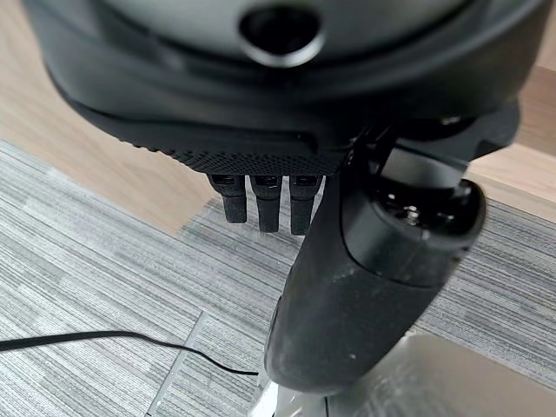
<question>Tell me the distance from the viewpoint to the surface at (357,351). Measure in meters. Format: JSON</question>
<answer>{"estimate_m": 0.070}</answer>
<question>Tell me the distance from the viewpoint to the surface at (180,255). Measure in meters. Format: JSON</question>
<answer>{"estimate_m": 0.598}</answer>
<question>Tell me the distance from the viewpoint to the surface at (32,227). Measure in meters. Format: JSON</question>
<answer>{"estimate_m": 0.649}</answer>
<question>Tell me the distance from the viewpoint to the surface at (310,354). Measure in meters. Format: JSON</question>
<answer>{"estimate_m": 0.076}</answer>
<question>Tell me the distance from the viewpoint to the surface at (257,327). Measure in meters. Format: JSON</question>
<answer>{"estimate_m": 0.541}</answer>
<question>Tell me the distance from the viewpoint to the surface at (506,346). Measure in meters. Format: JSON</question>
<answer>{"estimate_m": 0.492}</answer>
